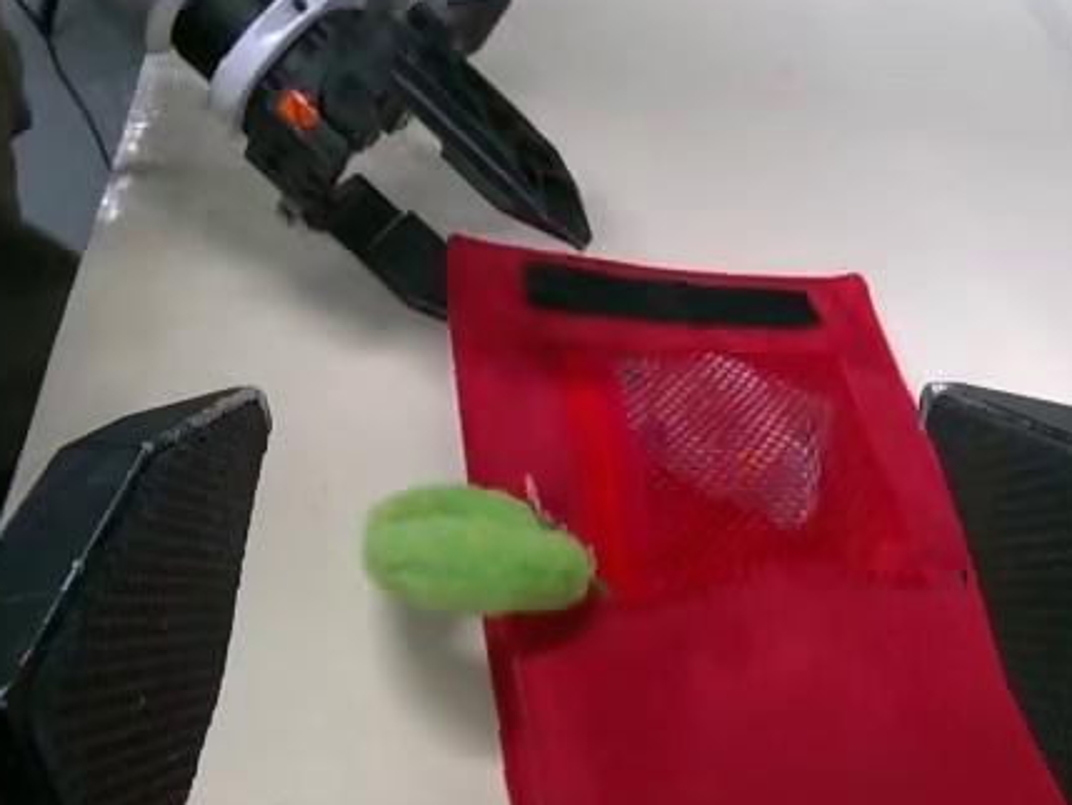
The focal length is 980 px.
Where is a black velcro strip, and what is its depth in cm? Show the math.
Position in the image: (555, 288)
Endpoints: (527, 285), (817, 316)
Span in the image = √((817 − 527)² + (316 − 285)²) = 292 px
Real span ≈ 12.3 cm
Depth = focal length × real span ÷ span in the image = 980 × 12.3 ÷ 292 = 41.3 cm
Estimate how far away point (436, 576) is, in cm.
24.9
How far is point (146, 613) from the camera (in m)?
0.070
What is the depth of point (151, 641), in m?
0.071
